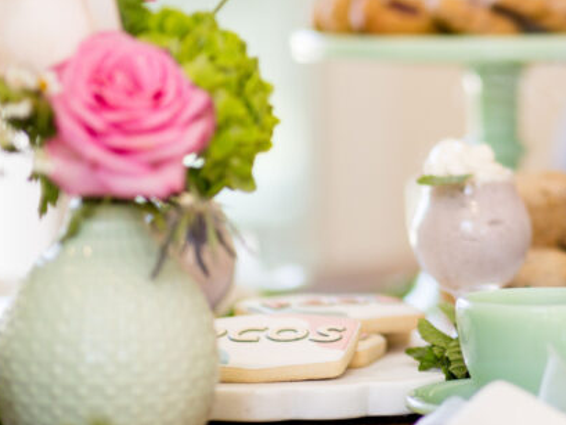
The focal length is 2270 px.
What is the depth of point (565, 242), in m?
1.452
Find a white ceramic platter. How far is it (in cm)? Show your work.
Pixel: (328, 393)
Edge pixels: (212, 410), (442, 380)
Apparent span = sqrt((442 - 212)**2 + (410 - 380)**2) = 232 px
Real span ~ 12.2 cm
Depth = focal length * real span / apparent span = 2270 * 12.2 / 232 = 119.4 cm
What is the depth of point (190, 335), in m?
1.049
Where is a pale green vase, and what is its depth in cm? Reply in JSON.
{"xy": [107, 344], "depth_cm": 102.4}
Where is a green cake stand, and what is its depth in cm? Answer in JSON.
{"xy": [485, 64], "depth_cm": 180.5}
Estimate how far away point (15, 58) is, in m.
1.021
